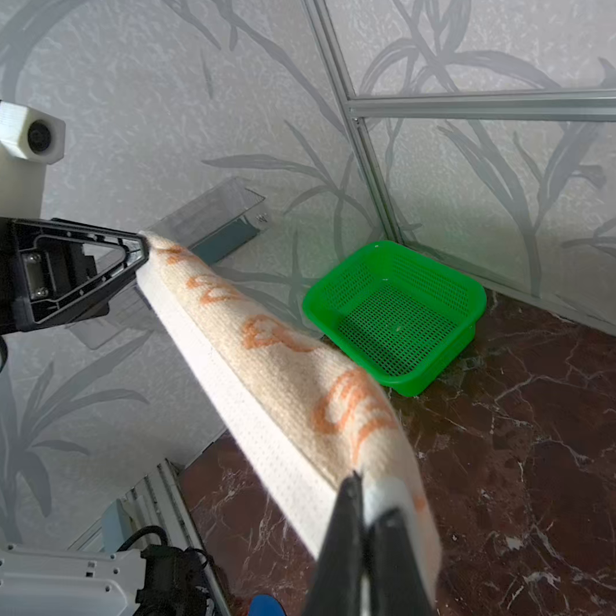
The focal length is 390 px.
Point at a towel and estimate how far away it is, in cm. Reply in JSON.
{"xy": [307, 411], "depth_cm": 12.5}
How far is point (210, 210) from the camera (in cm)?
74.3
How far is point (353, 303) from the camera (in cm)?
96.4
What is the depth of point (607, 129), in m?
0.536
